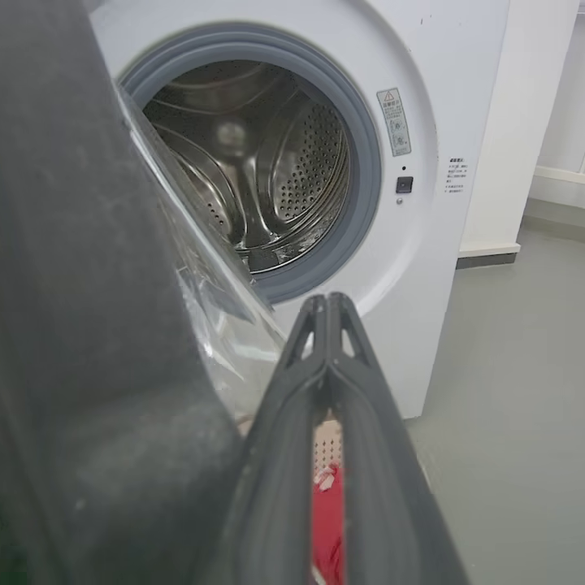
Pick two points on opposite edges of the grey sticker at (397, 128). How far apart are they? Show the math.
True span ≈ 7.9 cm
Edges: (387, 90), (404, 153)
Span in the image = √((404 - 387)² + (153 - 90)²) = 65 px
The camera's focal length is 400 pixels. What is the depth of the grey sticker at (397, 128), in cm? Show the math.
Distance = focal length × true span / span in the image = 400 × 7.9 / 65 = 48.6 cm
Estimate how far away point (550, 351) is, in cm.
100.5
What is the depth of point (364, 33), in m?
0.429
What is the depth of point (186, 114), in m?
0.762
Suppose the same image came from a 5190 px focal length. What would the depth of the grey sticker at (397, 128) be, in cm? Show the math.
Distance = focal length × true span / span in the image = 5190 × 7.9 / 65 = 630.8 cm
